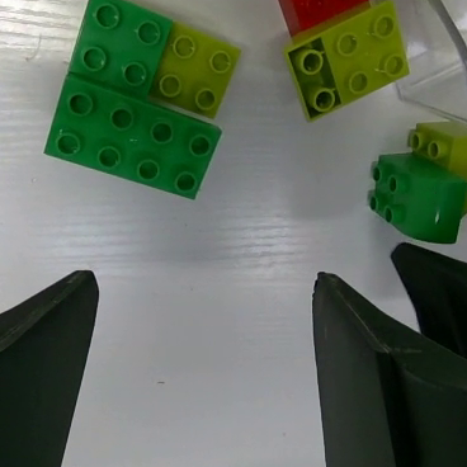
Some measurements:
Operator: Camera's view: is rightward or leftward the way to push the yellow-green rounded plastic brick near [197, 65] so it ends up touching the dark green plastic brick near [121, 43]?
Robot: leftward
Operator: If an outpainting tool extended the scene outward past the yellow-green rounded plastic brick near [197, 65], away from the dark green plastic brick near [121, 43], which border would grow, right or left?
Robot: right
